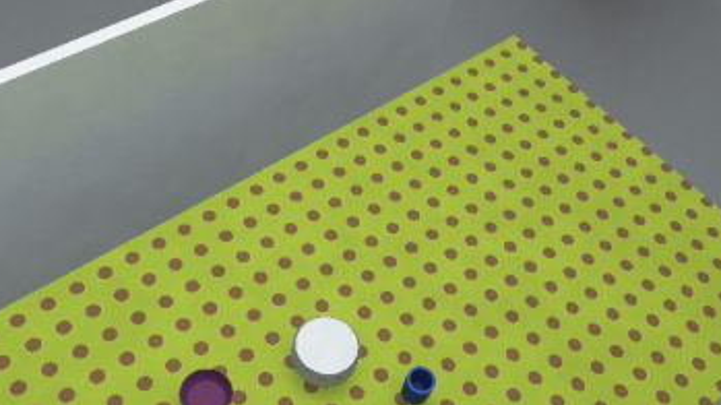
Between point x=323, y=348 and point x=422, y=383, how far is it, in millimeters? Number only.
134
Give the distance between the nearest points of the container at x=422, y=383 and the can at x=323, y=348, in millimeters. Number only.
62
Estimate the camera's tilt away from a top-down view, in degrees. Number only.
38
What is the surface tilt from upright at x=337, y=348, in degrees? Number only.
90
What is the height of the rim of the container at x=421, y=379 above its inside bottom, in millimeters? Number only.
38
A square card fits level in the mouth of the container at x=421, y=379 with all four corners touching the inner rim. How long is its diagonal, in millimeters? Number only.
29
